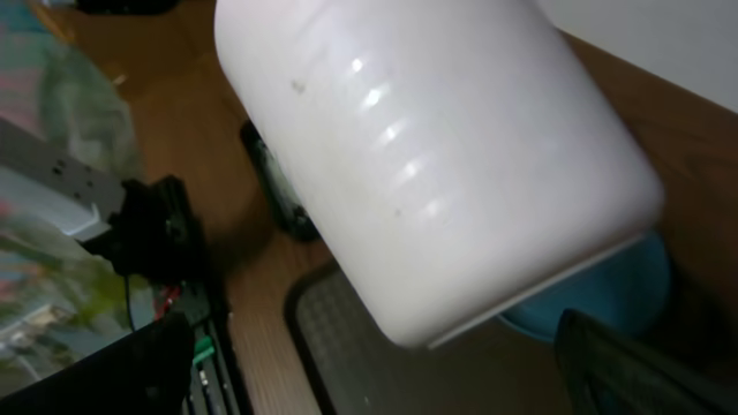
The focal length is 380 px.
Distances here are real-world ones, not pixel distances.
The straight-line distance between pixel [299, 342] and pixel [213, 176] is 0.349 m.
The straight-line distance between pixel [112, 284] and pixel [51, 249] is 0.241 m.
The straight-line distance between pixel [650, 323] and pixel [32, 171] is 0.586 m.
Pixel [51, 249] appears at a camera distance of 1.064 m.
